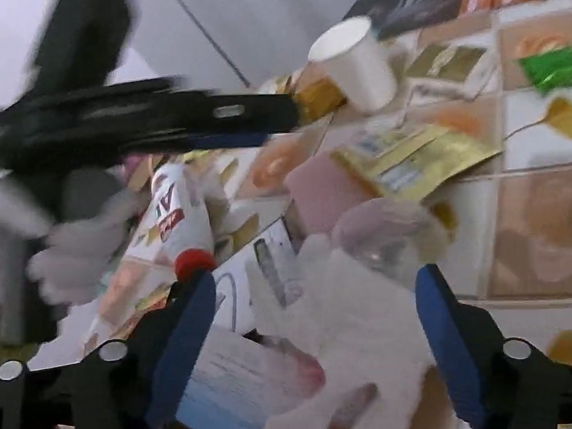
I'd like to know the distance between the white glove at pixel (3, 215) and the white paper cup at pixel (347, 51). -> ~309mm
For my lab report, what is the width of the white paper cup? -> ~60mm
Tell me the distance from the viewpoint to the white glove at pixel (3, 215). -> ~135mm
